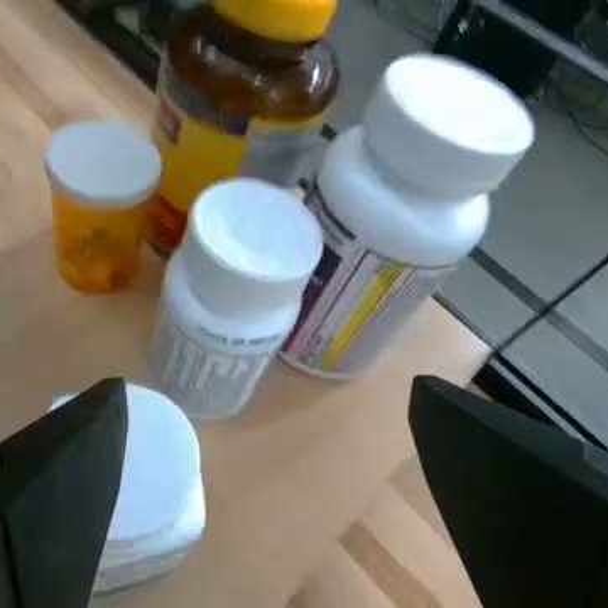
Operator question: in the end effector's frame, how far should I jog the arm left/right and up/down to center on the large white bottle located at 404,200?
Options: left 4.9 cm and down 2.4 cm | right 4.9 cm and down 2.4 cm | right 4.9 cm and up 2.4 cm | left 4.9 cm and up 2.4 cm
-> right 4.9 cm and up 2.4 cm
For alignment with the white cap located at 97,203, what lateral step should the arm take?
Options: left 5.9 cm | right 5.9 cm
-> left 5.9 cm
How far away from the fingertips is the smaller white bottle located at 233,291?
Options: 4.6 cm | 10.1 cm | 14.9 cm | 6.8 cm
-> 6.8 cm
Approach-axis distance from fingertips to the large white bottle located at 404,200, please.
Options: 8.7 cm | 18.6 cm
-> 8.7 cm
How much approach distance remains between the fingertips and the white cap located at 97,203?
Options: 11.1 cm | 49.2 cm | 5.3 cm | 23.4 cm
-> 11.1 cm
